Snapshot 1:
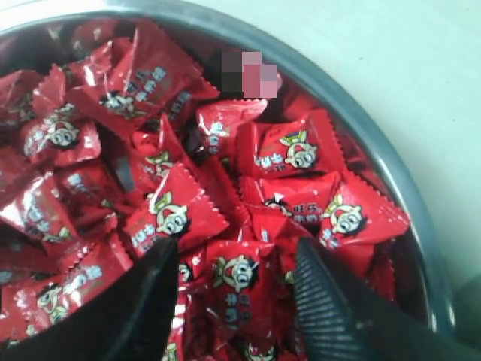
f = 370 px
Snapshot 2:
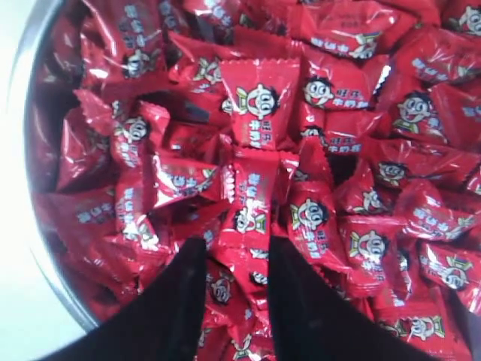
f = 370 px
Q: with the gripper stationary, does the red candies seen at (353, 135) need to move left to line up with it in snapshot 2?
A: Yes.
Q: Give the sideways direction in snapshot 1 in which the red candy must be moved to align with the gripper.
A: Left.
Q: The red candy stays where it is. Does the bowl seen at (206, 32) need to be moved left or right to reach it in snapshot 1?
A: Right.
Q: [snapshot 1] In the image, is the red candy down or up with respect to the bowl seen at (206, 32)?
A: Down.
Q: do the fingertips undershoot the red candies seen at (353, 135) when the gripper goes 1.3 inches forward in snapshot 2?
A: Yes.
